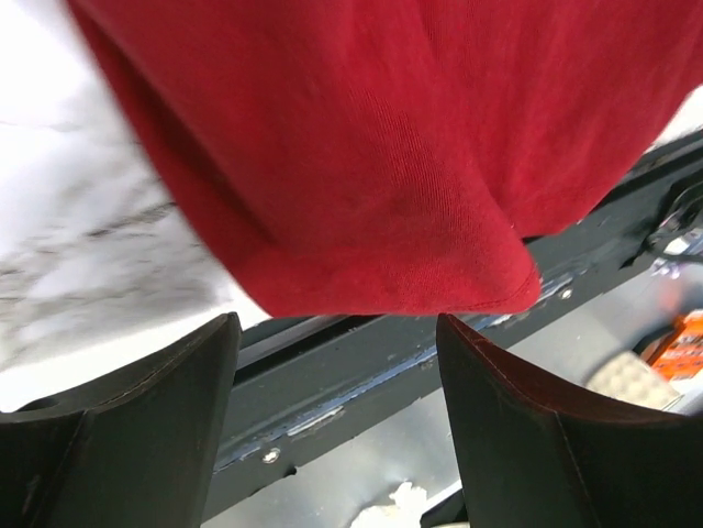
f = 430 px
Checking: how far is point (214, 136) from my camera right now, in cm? Point (214, 136) sits about 10.6 centimeters away.
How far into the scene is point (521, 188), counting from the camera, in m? Close to 0.195 meters.
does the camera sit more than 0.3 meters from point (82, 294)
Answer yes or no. No.
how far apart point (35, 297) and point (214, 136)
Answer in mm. Around 70 millimeters.
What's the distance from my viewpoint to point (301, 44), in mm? About 89 millimeters from the camera.
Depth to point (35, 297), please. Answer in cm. 11.9 centimeters, roughly.
